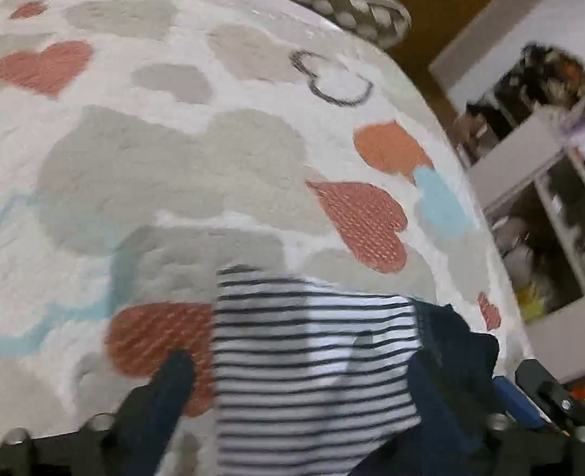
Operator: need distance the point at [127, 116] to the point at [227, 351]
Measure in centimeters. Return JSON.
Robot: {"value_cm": 17.4}
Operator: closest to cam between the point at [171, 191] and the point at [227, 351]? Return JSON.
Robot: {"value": "point at [227, 351]"}
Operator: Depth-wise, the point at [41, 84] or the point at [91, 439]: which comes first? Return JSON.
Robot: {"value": "point at [91, 439]"}
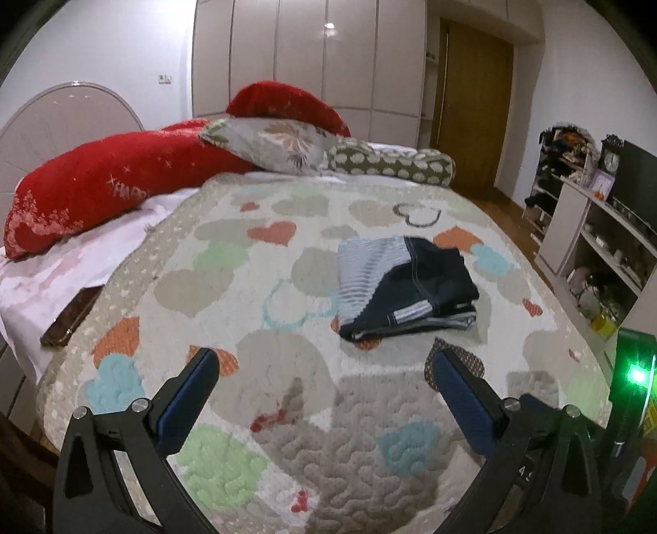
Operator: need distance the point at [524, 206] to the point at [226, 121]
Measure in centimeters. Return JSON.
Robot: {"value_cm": 288.3}
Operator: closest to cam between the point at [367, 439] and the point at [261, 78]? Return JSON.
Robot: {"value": "point at [367, 439]"}
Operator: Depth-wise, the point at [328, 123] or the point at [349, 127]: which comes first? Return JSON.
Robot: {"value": "point at [328, 123]"}
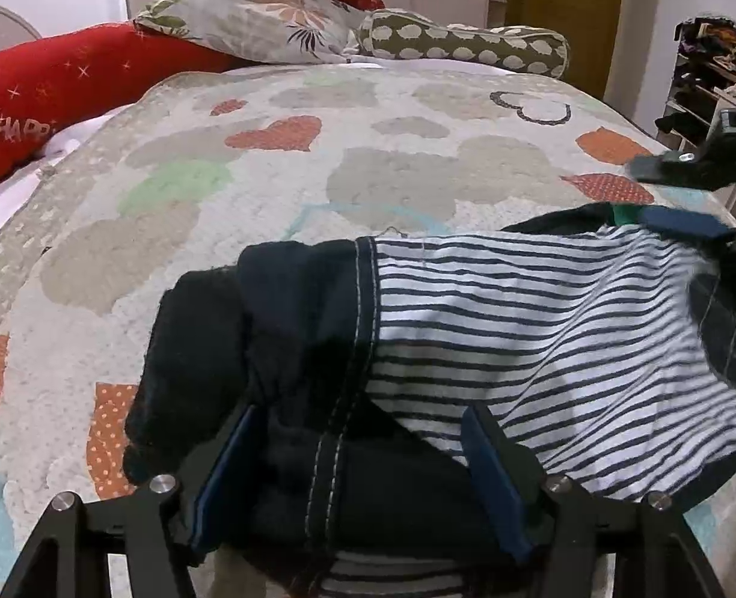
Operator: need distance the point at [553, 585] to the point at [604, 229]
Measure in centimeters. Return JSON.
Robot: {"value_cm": 17.0}
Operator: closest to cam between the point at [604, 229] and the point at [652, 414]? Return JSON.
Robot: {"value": "point at [652, 414]"}
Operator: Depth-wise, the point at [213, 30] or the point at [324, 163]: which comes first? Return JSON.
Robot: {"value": "point at [324, 163]"}
